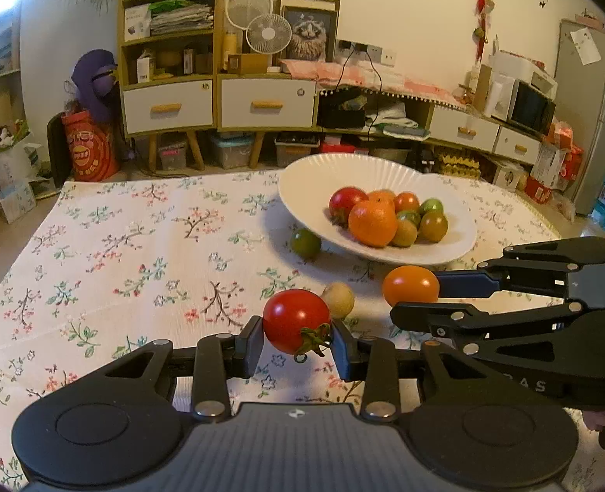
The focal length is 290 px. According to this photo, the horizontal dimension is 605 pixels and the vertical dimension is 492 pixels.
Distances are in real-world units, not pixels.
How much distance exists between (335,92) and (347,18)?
46.0 centimetres

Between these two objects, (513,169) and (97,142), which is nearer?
(97,142)

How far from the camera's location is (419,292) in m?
0.159

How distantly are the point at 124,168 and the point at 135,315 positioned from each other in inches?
47.40

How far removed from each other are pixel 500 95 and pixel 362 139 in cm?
81.5

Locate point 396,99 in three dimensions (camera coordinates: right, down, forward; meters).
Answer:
(0.419, -0.654, 1.122)

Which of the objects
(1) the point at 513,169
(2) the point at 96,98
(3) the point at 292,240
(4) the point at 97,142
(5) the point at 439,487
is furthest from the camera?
(1) the point at 513,169

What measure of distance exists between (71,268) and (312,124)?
3.364 feet

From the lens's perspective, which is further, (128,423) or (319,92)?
(319,92)

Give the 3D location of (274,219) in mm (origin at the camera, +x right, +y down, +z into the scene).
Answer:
(-28, -27, 295)

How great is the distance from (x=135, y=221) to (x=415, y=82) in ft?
4.190

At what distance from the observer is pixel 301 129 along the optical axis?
3.532ft

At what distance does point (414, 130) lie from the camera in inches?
43.72

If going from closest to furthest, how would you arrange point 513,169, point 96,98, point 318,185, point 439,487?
point 439,487 < point 318,185 < point 96,98 < point 513,169

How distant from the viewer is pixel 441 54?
1.141 m

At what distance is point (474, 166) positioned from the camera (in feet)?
4.283

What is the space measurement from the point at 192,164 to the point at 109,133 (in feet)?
1.386

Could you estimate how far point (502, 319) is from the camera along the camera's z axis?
0.103 m

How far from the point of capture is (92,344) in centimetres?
15.8

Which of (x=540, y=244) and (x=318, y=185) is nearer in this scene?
(x=540, y=244)

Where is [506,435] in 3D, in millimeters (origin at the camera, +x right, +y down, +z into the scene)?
(44, 40, 40)

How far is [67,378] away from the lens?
0.133 m

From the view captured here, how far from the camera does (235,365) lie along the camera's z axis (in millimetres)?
98
